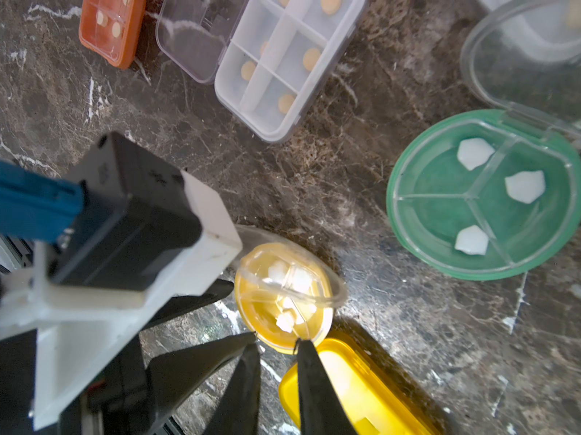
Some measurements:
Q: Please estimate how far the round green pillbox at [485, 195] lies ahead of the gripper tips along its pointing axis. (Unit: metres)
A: 0.052
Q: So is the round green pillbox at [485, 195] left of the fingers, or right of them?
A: right
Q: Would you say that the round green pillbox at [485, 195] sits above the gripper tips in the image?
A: yes
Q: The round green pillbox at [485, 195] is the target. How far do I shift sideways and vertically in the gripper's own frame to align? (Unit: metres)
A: right: 0.103, then up: 0.042
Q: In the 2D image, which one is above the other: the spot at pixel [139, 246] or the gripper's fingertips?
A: the spot at pixel [139, 246]
